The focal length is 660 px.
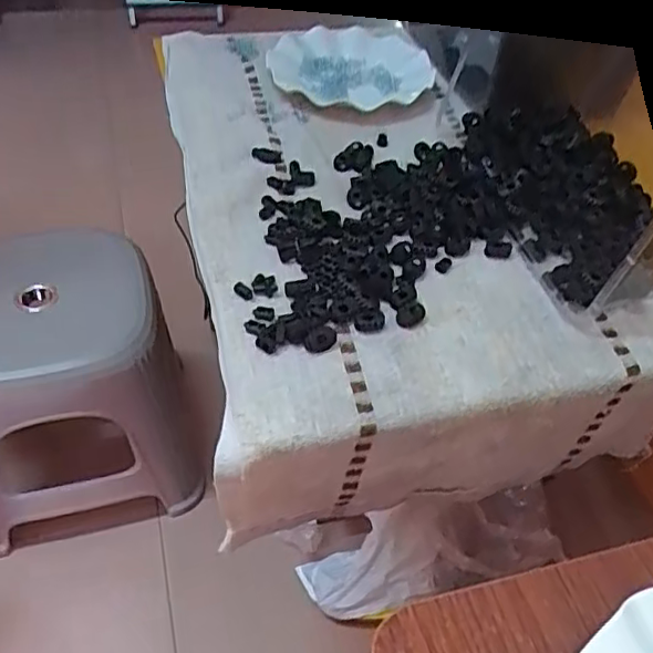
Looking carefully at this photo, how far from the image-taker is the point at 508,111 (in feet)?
2.048

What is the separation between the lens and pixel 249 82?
640 mm

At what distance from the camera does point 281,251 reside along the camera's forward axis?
50.1cm

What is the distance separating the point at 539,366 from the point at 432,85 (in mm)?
356

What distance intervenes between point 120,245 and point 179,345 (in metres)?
0.215

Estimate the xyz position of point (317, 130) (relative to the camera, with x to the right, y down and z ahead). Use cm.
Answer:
(-0.9, -18.7, 62.5)

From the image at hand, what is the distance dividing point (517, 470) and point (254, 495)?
0.222 m

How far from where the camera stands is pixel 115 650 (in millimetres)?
829

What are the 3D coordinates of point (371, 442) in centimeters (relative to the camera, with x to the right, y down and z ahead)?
(2.9, 7.6, 43.0)

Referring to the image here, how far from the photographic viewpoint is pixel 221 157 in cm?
55.5

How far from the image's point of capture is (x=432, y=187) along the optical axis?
0.574 meters

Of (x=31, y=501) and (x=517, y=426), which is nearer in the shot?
(x=517, y=426)

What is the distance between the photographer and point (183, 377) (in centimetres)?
107.0

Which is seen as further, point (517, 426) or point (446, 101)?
point (446, 101)

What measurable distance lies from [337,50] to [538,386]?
43.9 cm

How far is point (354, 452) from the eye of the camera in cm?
43.2

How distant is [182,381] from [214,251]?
0.607m

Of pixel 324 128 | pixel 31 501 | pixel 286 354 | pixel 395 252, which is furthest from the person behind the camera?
pixel 31 501

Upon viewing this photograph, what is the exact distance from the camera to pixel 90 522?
82.5 cm

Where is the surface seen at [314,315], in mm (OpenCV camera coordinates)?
(-8, -7, 466)

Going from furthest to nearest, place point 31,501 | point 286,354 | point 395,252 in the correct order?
point 31,501 > point 395,252 > point 286,354

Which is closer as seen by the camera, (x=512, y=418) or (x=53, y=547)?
(x=512, y=418)

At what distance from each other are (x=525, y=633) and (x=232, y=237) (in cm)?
34.0
